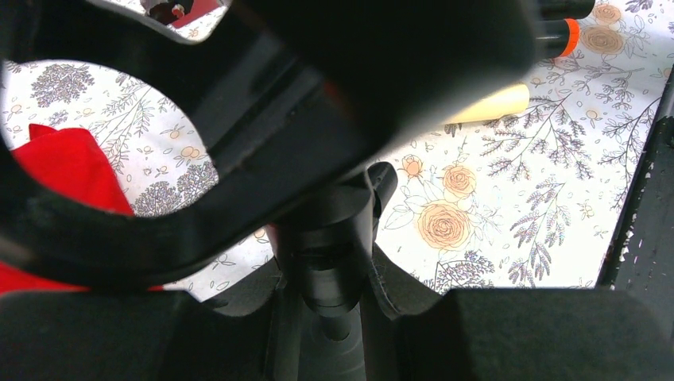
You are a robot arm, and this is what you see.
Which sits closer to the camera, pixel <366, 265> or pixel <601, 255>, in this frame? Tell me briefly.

Pixel <366, 265> is closest.

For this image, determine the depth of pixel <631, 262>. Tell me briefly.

Roughly 238 millimeters from the viewpoint.

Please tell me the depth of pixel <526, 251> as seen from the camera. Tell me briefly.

Approximately 246 millimeters.

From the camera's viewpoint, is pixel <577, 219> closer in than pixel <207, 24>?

Yes.

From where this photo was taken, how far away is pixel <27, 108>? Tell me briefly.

It's about 326 millimeters away.

